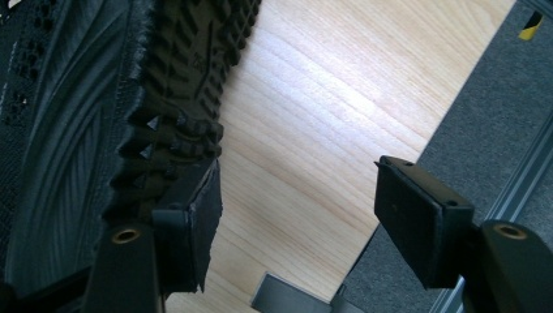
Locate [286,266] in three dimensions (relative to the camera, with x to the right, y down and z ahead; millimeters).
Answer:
(6, 66, 170)

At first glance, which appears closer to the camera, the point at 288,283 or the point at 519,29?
the point at 288,283

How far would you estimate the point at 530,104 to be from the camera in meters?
0.942

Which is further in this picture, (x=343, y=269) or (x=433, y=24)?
(x=433, y=24)

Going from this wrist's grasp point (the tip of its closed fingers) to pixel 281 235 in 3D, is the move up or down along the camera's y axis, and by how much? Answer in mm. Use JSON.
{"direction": "down", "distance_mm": 41}

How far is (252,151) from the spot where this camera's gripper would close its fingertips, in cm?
6.7

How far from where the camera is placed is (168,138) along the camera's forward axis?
0.101 m

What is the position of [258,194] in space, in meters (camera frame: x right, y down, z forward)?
(-0.010, 0.023, 0.172)

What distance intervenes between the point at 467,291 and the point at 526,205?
1.138 meters

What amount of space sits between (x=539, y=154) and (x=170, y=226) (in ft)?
4.063

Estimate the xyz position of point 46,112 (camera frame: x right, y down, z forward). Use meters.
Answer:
(-0.071, -0.013, 0.087)

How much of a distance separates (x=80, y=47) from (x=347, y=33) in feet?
0.509

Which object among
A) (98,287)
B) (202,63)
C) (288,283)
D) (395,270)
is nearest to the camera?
(98,287)

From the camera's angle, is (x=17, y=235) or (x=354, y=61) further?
(x=354, y=61)

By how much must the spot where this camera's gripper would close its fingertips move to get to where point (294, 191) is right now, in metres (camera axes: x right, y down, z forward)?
(0.002, 0.015, 0.062)

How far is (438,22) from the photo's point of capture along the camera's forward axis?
195mm

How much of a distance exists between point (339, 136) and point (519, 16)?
1.219 meters

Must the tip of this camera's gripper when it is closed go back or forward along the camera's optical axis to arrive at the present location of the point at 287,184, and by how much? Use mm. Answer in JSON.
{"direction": "forward", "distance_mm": 62}

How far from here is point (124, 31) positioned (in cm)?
8.7

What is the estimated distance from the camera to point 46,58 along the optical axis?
0.089 meters

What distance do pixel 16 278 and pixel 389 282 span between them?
91.7 centimetres

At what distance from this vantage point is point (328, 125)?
0.180 metres

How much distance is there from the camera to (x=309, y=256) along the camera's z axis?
17.1 centimetres

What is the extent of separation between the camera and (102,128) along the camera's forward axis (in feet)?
0.273

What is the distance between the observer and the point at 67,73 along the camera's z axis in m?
0.087

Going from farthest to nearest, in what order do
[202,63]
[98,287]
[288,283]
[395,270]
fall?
[395,270], [288,283], [202,63], [98,287]

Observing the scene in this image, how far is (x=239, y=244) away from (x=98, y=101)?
0.113 meters
